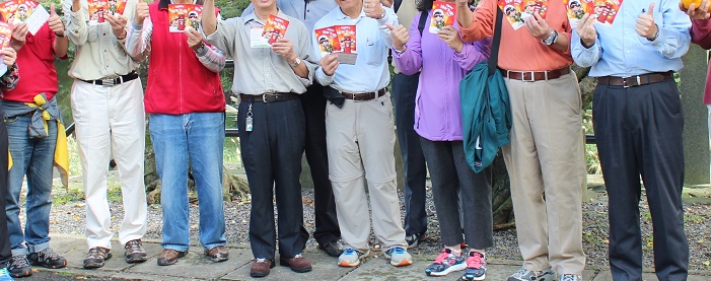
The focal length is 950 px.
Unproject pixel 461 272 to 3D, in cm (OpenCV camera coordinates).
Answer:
(60, 74, 542)

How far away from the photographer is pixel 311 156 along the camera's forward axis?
5.69m

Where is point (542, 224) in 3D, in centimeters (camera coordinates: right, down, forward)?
(99, 45, 509)

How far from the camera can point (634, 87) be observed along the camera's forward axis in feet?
14.9

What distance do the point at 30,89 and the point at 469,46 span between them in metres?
2.59

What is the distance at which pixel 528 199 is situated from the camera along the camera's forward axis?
5033mm

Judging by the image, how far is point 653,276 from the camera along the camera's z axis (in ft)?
16.8

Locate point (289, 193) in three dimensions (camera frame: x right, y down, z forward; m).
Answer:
(-0.39, 0.31, 5.62)

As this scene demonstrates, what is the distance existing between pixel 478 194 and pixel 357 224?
782 mm

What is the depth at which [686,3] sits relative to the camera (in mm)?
4230

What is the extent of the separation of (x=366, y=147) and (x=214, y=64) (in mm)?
1019

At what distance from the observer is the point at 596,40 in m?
4.56

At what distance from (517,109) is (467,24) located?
51 cm

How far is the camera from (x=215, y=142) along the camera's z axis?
5.79 m

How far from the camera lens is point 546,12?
4692mm

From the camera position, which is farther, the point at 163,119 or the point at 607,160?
the point at 163,119

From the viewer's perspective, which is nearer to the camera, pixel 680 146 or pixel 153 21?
pixel 680 146

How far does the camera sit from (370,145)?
18.2 feet

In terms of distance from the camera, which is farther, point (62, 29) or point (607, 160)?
point (62, 29)

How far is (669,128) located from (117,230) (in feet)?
13.8

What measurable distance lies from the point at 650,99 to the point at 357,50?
167cm
